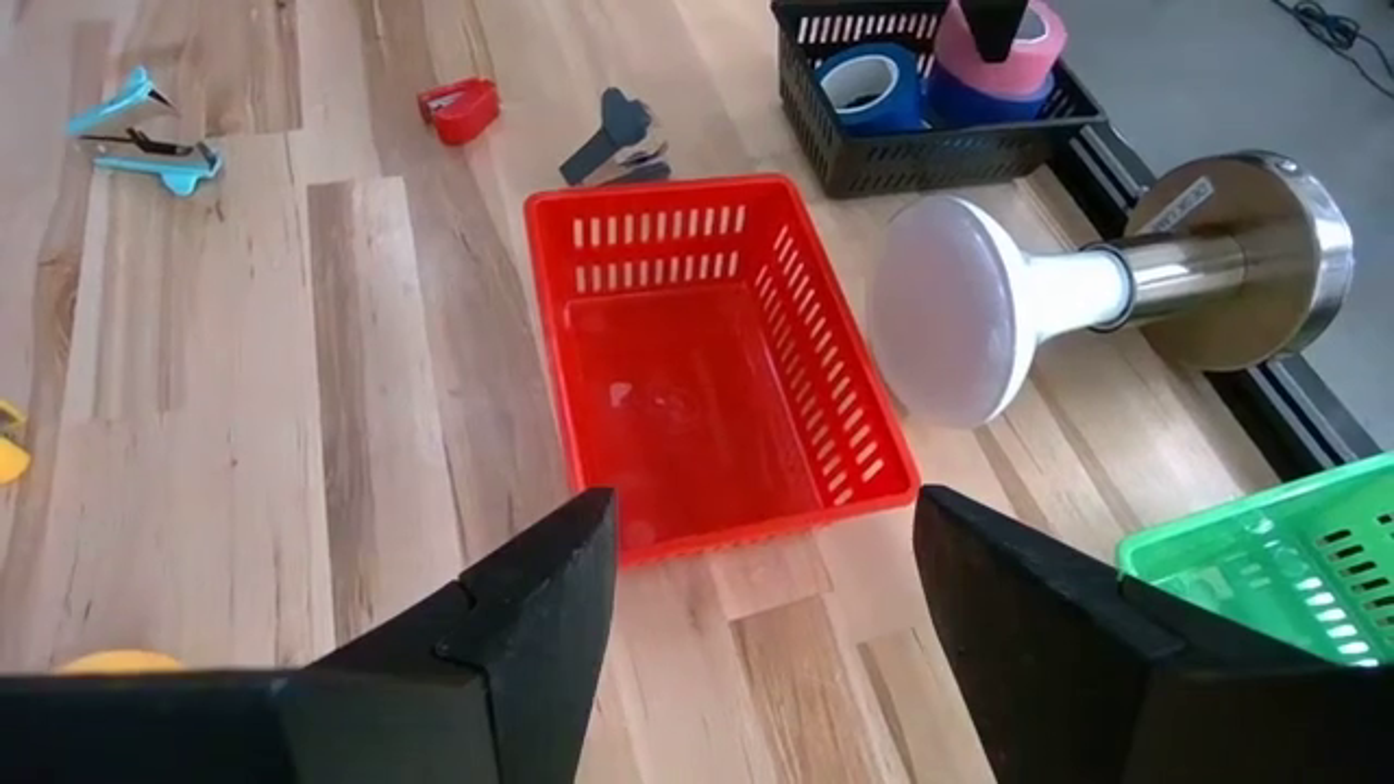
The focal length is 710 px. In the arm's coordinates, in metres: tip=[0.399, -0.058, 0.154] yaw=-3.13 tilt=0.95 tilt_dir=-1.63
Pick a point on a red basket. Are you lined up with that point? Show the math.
Red basket: pixel (719, 351)
Where the gripper would land if lowered straight down: (695, 705)
Gap right in the picture: about 0.008 m
Gap up in the picture: about 0.147 m
Picture right, in the arm's axes = (cos(yaw), sin(yaw)) = (cos(-3.13), sin(-3.13)) = (-1.000, -0.012)
Picture up, in the arm's axes = (-sin(yaw), cos(yaw)) = (0.012, -1.000)
Move = gap right * picture right + gap up * picture up = 0.008 * (-1.000, -0.012) + 0.147 * (0.012, -1.000) = (-0.006, -0.147) m
New position = tip + move = (0.399, -0.058) + (-0.006, -0.147) = (0.393, -0.205) m
Distance to move = sqrt((-0.006)^2 + (-0.147)^2) = 0.147 m
Lined up (within 0.02 m)? 0.147 >= 0.02, so no
